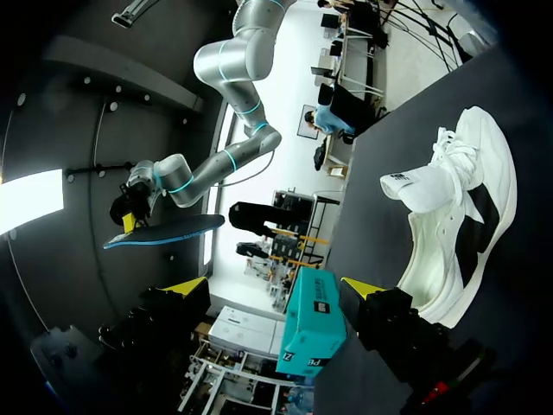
> Identify the one closer to the camera: the teal shoebox @ (311,333) or pixel (150,129).
teal shoebox @ (311,333)
> Depth to pixel (316,201), please. (in feet) Digits only.
9
> What is the distance between the camera and pixel (276,320) in feet? Digits only.
10
